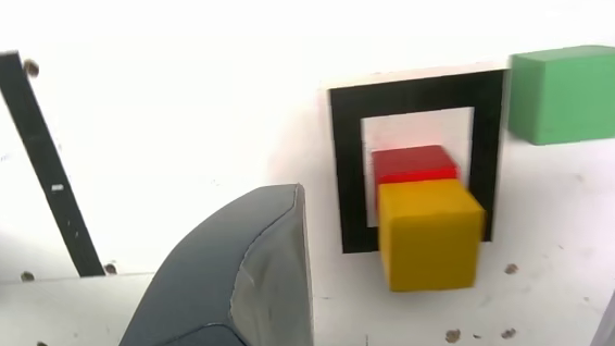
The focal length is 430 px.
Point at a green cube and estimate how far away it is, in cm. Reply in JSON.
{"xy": [568, 91], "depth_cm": 19.4}
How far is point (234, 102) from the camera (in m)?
0.244
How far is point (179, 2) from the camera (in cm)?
22.2
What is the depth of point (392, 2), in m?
0.217
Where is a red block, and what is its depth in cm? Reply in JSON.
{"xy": [424, 162], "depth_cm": 22.3}
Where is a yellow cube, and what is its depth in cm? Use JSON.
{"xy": [430, 219], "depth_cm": 18.4}
